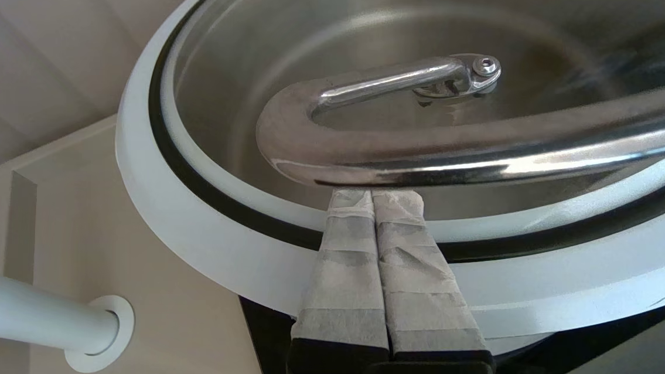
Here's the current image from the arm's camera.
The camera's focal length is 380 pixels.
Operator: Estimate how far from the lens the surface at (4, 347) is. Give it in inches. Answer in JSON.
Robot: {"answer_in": 11.1}
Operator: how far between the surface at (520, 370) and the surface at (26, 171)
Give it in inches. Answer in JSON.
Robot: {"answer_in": 18.6}
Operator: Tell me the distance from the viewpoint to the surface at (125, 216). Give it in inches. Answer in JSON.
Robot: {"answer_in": 13.8}
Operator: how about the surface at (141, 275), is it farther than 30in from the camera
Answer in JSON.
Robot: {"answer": false}
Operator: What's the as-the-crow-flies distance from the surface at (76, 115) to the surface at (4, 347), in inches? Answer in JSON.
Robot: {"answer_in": 8.8}
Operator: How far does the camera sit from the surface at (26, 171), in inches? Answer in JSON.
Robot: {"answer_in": 15.2}
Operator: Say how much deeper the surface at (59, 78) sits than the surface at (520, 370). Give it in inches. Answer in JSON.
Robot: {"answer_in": 5.3}
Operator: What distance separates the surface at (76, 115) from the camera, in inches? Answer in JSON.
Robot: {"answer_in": 15.4}
